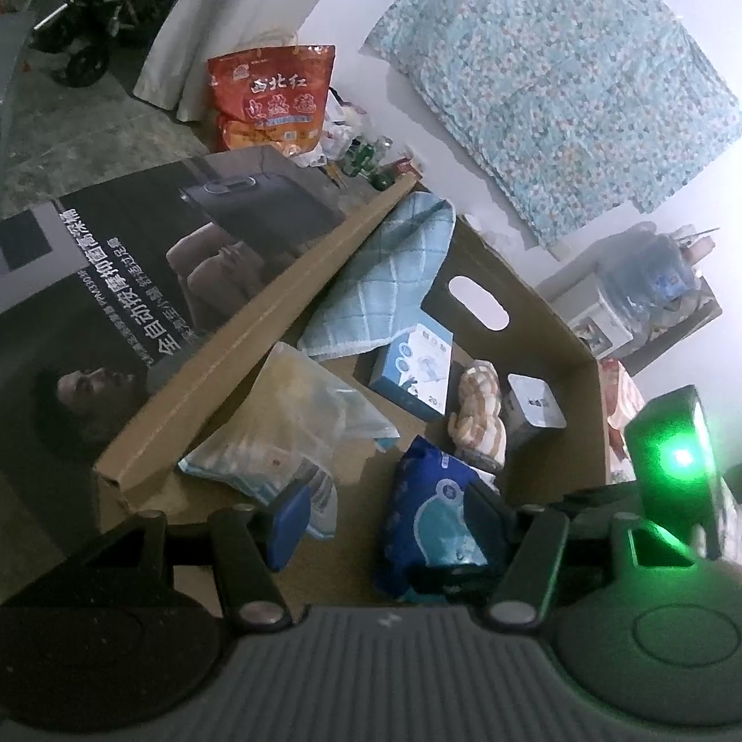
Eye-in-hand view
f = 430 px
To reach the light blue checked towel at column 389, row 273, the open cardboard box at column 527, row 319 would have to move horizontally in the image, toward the left.
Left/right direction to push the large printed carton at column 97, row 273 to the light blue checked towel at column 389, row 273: right.
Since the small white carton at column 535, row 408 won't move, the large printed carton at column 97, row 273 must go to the right in the image to meet it.
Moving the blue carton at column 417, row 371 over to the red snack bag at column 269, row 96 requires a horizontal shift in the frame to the left.
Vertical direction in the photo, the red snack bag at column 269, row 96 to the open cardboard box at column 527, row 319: down.
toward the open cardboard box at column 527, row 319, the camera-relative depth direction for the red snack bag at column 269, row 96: closer
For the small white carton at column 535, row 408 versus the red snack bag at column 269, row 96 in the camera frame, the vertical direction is down.
